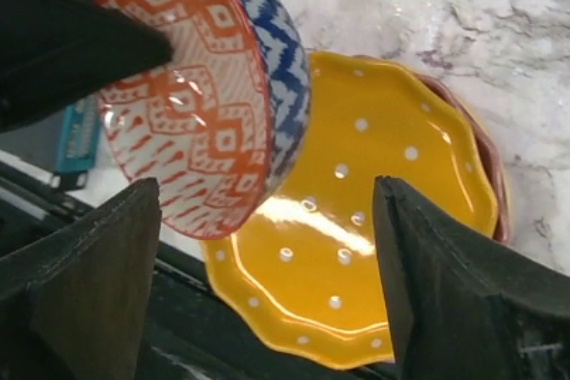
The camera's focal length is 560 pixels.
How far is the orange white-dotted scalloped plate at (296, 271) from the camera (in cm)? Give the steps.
Real size ≈ 18.9 cm
Opposite edges: (283, 351), (431, 92)
Size in pixels = sqrt((431 - 283)^2 + (351 - 92)^2) = 298 px
Distance from the camera = focal length * real size / size in pixels = 560 * 18.9 / 298 = 35.5 cm
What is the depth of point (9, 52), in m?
0.21
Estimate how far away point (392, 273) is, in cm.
13.1
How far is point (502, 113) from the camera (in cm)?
36.7
